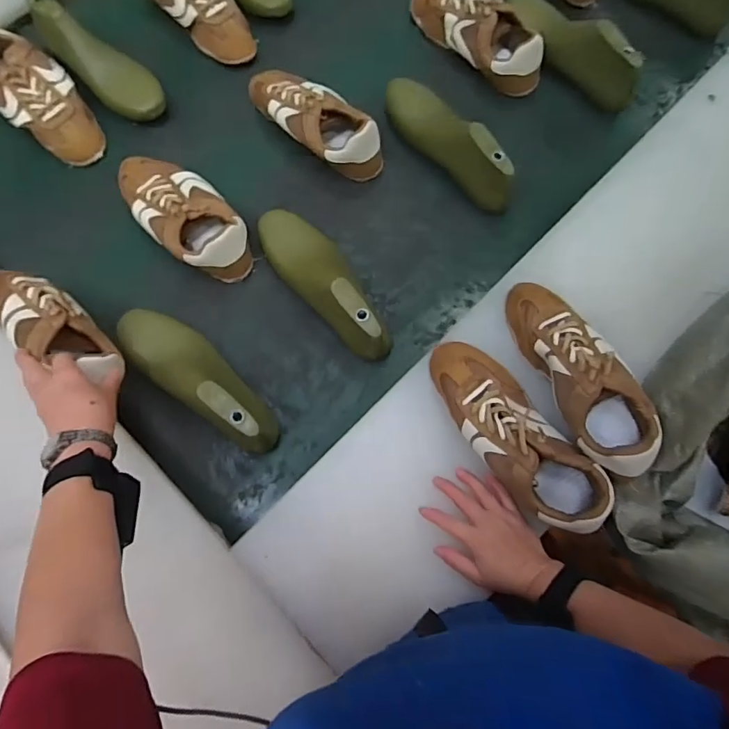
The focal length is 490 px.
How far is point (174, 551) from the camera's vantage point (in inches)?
21.89

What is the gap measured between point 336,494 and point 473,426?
0.176 meters

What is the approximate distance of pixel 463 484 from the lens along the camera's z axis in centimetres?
57.1

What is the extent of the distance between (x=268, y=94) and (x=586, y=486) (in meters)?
0.685

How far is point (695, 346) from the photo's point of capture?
1.771 ft

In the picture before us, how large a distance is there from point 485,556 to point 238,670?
286mm

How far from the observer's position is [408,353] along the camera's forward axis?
2.137 ft

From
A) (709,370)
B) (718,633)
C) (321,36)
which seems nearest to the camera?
(709,370)

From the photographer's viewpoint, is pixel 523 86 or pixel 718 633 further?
pixel 523 86

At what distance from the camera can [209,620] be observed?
53.2 centimetres

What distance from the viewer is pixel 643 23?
36.81 inches

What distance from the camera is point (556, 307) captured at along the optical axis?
0.582m

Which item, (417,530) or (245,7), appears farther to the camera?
(245,7)

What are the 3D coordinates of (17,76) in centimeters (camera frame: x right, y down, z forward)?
(-50.5, -41.9, 71.1)

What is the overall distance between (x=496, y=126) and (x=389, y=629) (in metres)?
0.725

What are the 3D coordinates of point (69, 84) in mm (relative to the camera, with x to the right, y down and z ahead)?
(-439, -417, 729)

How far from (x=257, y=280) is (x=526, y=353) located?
1.251 feet

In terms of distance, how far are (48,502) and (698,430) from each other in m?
0.633

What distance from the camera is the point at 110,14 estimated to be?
2.572 feet

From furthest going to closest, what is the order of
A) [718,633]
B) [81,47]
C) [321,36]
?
[321,36] > [81,47] > [718,633]

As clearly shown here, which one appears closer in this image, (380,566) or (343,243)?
(380,566)

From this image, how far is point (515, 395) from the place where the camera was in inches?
22.94

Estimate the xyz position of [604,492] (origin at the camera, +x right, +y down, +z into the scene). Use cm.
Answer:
(25.1, 13.4, 51.3)
